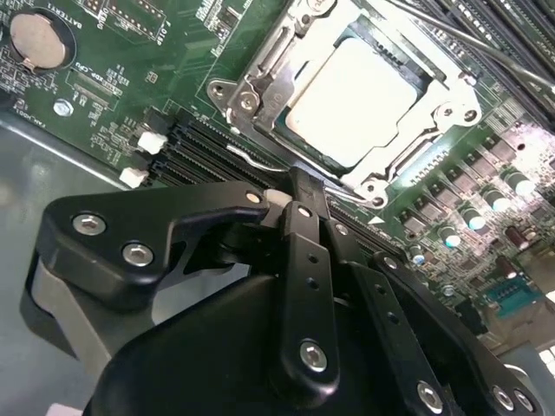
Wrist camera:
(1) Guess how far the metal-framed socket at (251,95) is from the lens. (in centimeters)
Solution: 14 cm
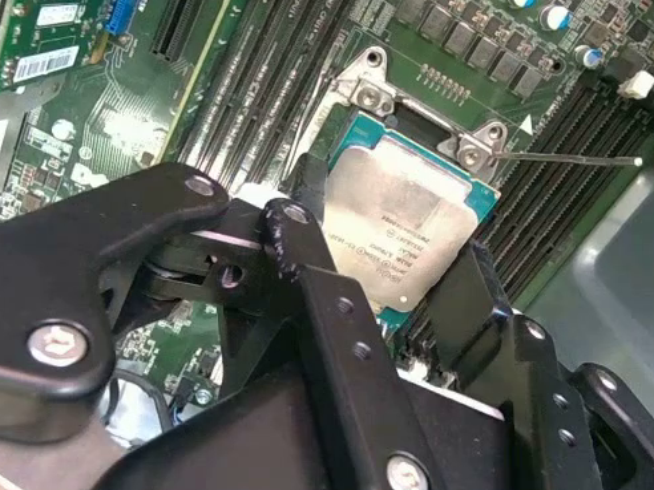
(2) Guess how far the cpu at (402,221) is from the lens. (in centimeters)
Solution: 14 cm
